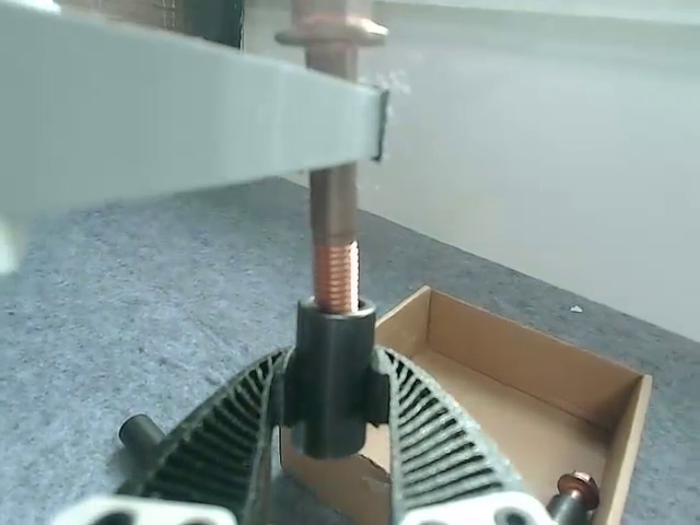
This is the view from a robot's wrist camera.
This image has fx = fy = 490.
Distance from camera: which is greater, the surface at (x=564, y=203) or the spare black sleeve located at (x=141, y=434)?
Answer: The farther one is the surface at (x=564, y=203).
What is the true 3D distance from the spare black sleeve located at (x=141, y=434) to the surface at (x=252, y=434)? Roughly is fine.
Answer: Around 8 inches.
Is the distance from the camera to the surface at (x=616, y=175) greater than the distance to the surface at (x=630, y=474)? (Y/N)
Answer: Y
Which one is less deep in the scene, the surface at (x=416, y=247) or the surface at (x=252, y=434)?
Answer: The nearer one is the surface at (x=252, y=434).
